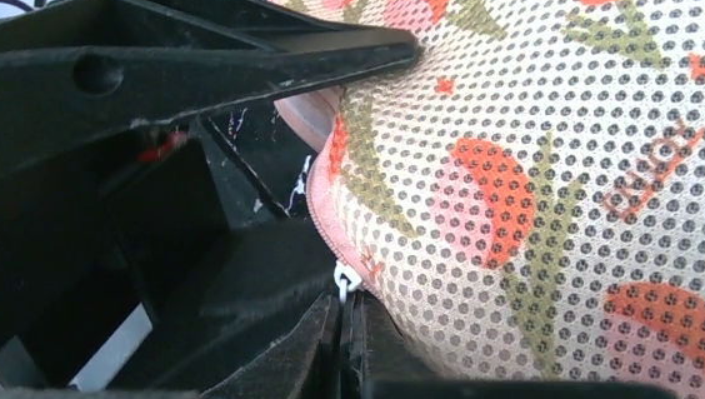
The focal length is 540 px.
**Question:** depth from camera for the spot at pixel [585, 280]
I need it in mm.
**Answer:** around 103 mm

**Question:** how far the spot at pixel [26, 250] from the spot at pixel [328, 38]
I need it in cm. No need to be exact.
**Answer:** around 9 cm

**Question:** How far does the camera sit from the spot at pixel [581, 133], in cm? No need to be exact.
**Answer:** around 11 cm

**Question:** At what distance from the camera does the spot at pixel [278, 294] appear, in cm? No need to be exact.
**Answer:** around 16 cm

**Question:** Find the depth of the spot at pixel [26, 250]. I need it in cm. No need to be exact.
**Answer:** around 13 cm

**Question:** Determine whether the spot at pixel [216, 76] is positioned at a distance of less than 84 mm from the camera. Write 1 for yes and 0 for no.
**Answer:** 0

